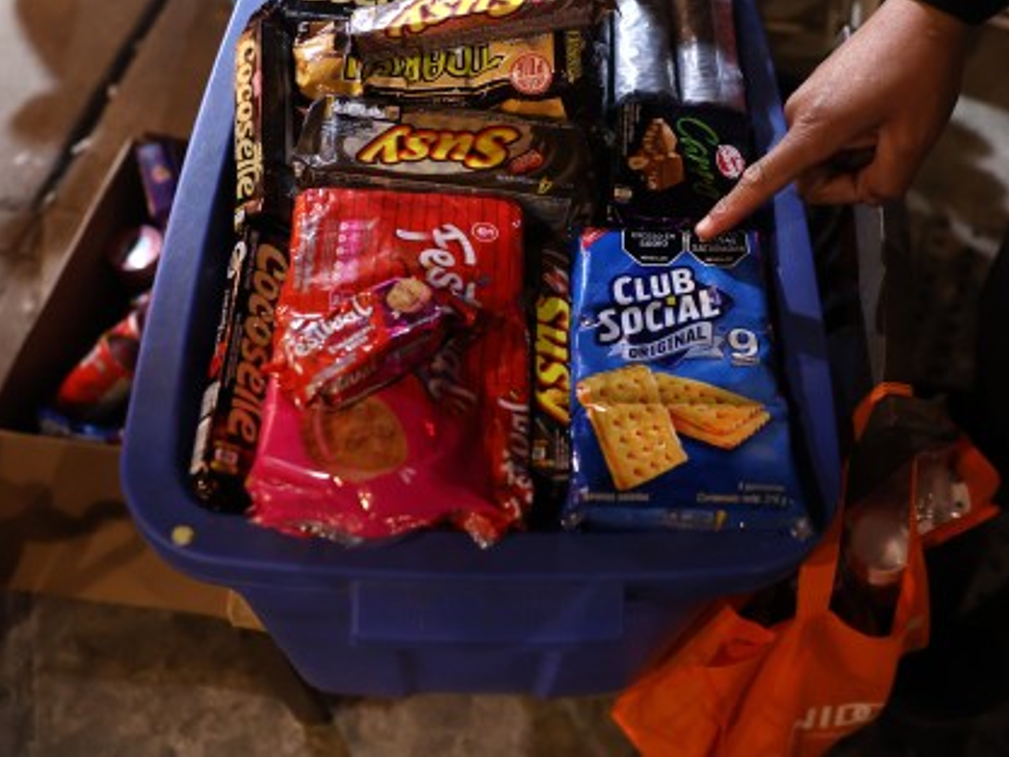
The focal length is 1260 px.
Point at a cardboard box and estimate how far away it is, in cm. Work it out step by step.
Position in the image: (71, 475)
Edge pixels: (71, 596), (129, 146)
Size in the image = sqrt((129 - 71)^2 + (596 - 146)^2) = 454 px
Real size: about 41.9 cm
Distance = focal length * real size / size in the image = 1260 * 41.9 / 454 = 116.3 cm
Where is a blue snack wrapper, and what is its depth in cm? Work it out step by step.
Position in the image: (676, 388)
Edge pixels: (652, 230), (700, 528)
Size in the image = sqrt((700 - 652)^2 + (528 - 230)^2) = 302 px
Real size: about 18.5 cm
Distance = focal length * real size / size in the image = 1260 * 18.5 / 302 = 77.2 cm
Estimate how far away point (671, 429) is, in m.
0.754
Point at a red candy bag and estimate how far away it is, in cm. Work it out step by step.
Position in the image: (398, 368)
Edge pixels: (376, 538), (417, 194)
Size in the image = sqrt((417 - 376)^2 + (538 - 194)^2) = 346 px
Real size: about 20.6 cm
Distance = focal length * real size / size in the image = 1260 * 20.6 / 346 = 75.0 cm
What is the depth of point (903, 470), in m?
0.856
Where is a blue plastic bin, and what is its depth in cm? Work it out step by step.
Position in the image: (448, 574)
Edge pixels: (136, 407), (797, 559)
Size in the image = sqrt((797 - 136)^2 + (559 - 407)^2) = 678 px
Real size: about 40.9 cm
Distance = focal length * real size / size in the image = 1260 * 40.9 / 678 = 76.0 cm
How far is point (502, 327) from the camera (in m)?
0.810
